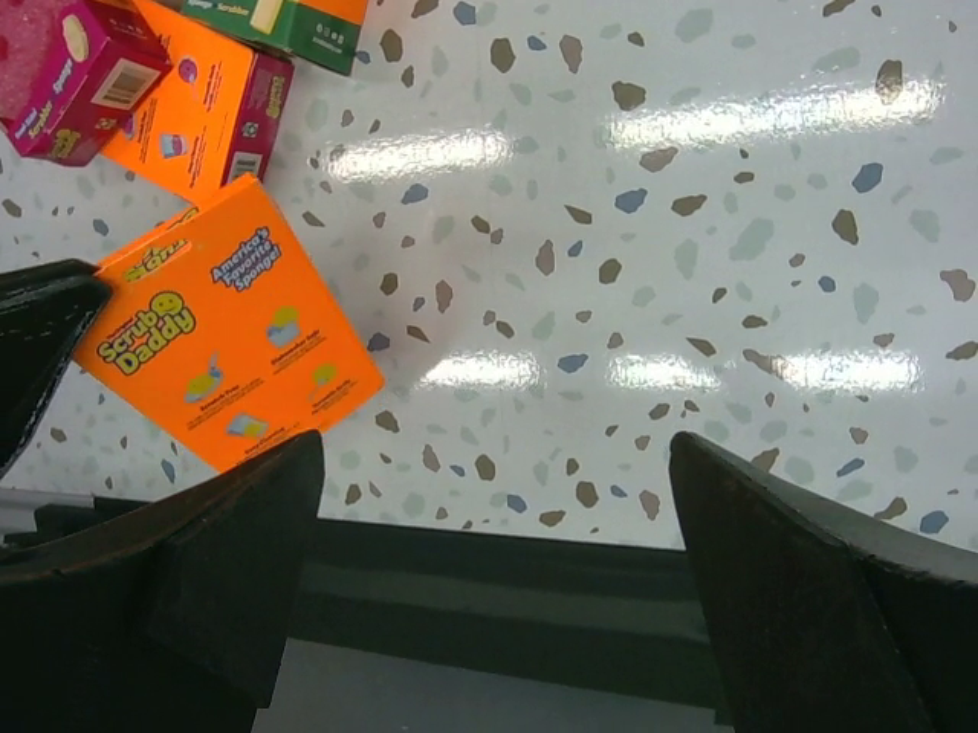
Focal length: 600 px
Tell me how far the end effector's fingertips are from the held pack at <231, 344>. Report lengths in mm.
The fingertips are 181 millimetres from the held pack at <231, 344>.
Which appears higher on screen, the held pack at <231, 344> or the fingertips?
The held pack at <231, 344> is higher in the photo.
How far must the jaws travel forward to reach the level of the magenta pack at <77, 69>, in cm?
Still 26.5 centimetres.
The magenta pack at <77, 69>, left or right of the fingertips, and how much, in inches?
Maybe 9.4 inches left.
